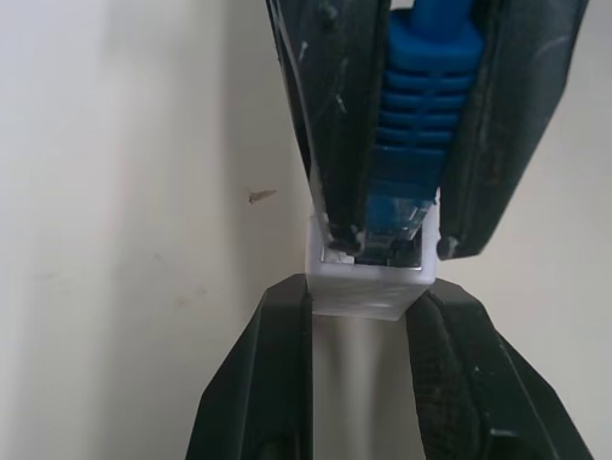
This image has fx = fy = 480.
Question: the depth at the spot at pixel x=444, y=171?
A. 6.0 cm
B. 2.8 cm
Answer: A

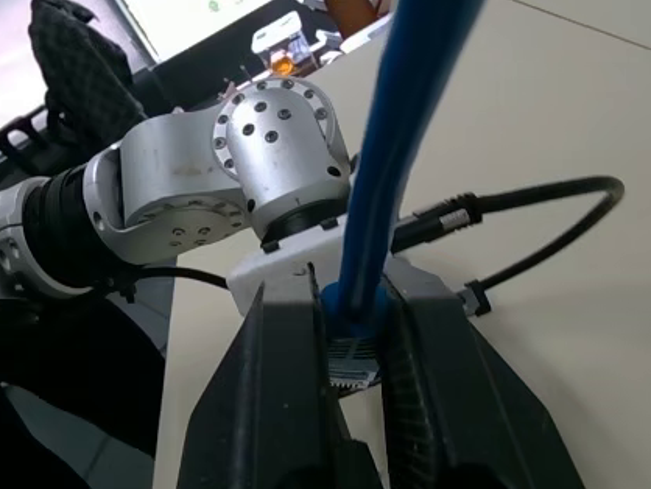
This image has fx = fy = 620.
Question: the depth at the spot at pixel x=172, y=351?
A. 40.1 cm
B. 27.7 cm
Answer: A

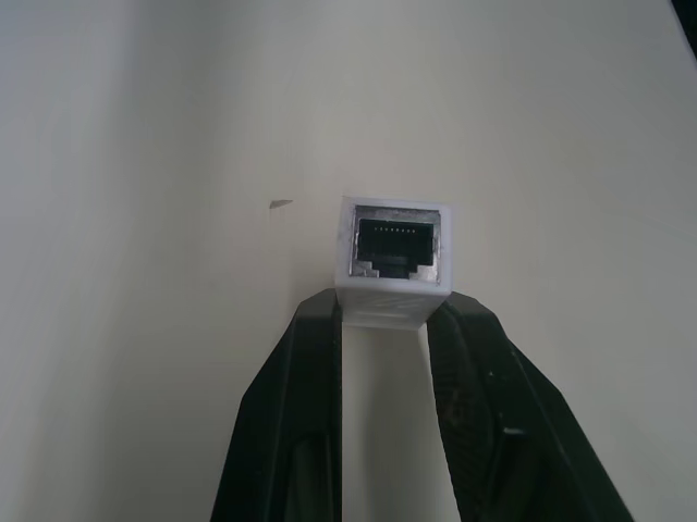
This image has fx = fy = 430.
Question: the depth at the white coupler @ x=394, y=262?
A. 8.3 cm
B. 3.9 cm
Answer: A

